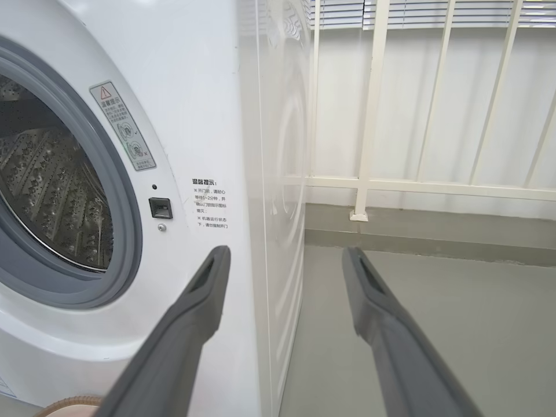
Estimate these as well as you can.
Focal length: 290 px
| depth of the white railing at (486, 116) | 104.7 cm. |
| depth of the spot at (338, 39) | 116.2 cm. |
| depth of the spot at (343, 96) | 122.3 cm. |
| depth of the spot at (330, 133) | 128.3 cm. |
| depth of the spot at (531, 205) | 121.8 cm. |
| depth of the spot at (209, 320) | 8.2 cm. |
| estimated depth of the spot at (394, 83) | 117.6 cm. |
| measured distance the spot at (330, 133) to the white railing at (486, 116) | 57.8 cm. |
